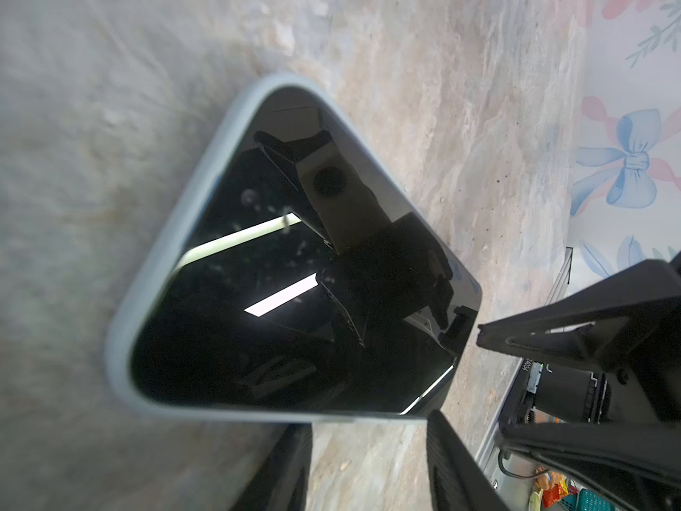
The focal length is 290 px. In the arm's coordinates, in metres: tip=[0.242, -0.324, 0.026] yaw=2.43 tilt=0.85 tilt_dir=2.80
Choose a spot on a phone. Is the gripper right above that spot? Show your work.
Phone: pixel (300, 305)
Spot straight below the gripper: (351, 417)
Error right in the picture ≈ -0.020 m
Error up in the picture ≈ 0.043 m
Picture right, in the arm's axes = (cos(yaw), sin(yaw)) = (cos(2.43), sin(2.43)) = (-0.757, 0.653)
Picture up, in the arm's axes = (-sin(yaw), cos(yaw)) = (-0.653, -0.757)
Move = error right × picture right + error up × picture up = -0.020 × (-0.757, 0.653) + 0.043 × (-0.653, -0.757) = (-0.013, -0.046) m
Goal = tip + move = (0.242, -0.324) + (-0.013, -0.046) = (0.229, -0.370) m
Length of the move = √((-0.013)² + (-0.046)²) = 0.048 m
Lined up (within 0.02 m)? 0.048 ≥ 0.02, so no
